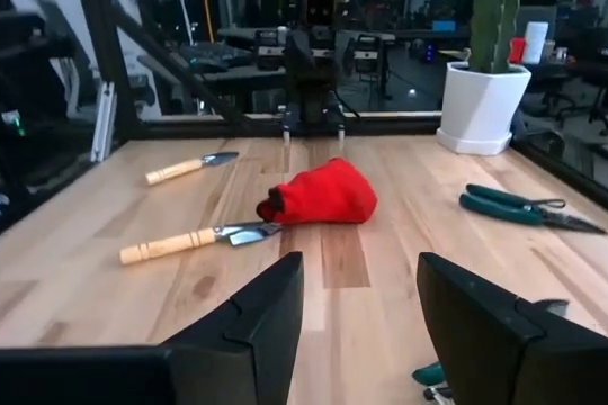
Is the width of the glove @ (329, 195) above 0.031 meters?
Answer:
yes
I'm trying to tell which is farther from the camera, the wooden handle @ (141, 252) or the white hexagonal pot.
Answer:
the white hexagonal pot
The glove @ (329, 195), length end to end?
Answer:
0.121 meters
Report the point-to-point distance between the green-handled pruner @ (509, 207) and the wooden handle @ (141, 252).
Answer:
0.416 meters
From this vantage point, how far off is the glove @ (329, 195)?
Answer:
0.408 meters
